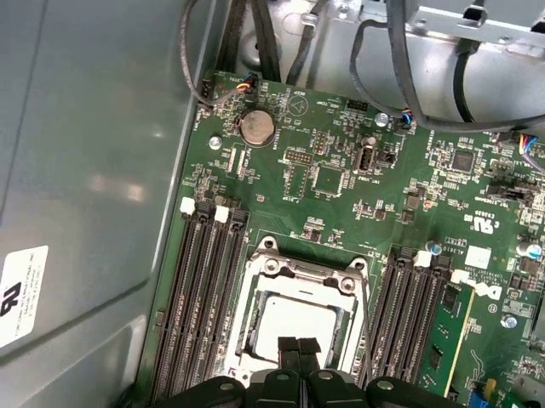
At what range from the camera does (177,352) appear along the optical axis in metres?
0.210

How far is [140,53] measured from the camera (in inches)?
5.42

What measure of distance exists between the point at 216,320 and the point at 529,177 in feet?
0.672

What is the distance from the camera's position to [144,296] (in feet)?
0.655

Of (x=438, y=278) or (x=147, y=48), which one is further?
(x=438, y=278)

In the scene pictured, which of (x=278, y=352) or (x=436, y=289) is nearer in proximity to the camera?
(x=278, y=352)

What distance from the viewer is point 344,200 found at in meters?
0.202

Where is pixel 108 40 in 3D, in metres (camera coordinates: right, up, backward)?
(-0.057, 0.059, -0.116)

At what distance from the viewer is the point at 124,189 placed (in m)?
0.151

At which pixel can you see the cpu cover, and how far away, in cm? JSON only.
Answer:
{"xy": [302, 274], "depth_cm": 19.9}

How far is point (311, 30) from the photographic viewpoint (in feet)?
0.703

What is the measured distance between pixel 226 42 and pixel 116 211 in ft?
0.450

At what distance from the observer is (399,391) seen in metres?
0.095

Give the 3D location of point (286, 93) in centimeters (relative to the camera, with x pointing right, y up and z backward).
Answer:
(0.8, 7.0, -20.3)

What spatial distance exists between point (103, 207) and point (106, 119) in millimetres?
36

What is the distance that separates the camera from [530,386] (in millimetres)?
168

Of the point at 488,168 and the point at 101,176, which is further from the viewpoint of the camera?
the point at 488,168

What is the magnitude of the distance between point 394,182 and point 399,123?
0.112ft
